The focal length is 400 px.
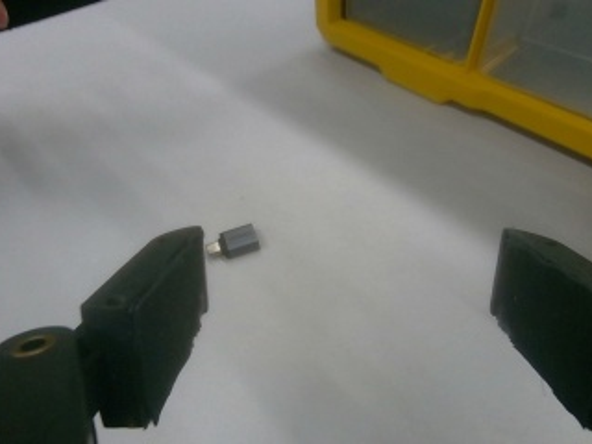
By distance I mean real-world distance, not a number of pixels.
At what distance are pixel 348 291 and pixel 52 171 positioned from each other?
20.4 centimetres

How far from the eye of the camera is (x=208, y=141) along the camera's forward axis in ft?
0.892

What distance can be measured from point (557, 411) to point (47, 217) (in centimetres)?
27.0

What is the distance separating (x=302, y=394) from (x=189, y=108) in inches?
8.64

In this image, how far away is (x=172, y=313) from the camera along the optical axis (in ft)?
0.255

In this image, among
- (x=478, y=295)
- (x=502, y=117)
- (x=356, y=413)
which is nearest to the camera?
(x=356, y=413)

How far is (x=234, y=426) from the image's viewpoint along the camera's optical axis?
0.157 meters

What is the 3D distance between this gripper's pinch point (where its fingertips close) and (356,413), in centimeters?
8.3

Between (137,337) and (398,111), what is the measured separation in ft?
0.835

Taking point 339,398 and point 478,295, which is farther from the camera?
point 478,295

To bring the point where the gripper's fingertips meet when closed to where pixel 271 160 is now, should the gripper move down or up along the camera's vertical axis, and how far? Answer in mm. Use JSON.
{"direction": "up", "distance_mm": 46}

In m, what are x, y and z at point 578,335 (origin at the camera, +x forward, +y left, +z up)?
(0.069, -0.050, -0.020)

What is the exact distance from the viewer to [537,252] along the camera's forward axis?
80 millimetres

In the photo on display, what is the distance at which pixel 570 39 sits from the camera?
21.1cm

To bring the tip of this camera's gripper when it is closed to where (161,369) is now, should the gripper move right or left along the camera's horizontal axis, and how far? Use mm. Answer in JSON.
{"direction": "left", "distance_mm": 37}

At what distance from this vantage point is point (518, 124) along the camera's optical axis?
24.7 centimetres

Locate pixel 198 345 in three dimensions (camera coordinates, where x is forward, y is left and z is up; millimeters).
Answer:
(180, 43, -55)

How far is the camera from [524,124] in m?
0.244

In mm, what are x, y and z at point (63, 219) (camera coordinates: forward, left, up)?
(233, 132, 2)

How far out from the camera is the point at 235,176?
247 millimetres

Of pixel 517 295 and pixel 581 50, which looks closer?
pixel 517 295

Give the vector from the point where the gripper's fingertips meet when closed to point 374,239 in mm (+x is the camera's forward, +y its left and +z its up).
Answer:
(98, -28, -3)

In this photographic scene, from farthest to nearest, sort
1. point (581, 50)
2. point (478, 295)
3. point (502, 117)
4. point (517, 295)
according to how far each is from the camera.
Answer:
1. point (502, 117)
2. point (581, 50)
3. point (478, 295)
4. point (517, 295)

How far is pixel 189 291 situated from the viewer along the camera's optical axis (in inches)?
3.36

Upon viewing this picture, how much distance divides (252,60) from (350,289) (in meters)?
0.231

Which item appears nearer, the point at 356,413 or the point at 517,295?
the point at 517,295

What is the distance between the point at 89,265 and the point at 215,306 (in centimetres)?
7.3
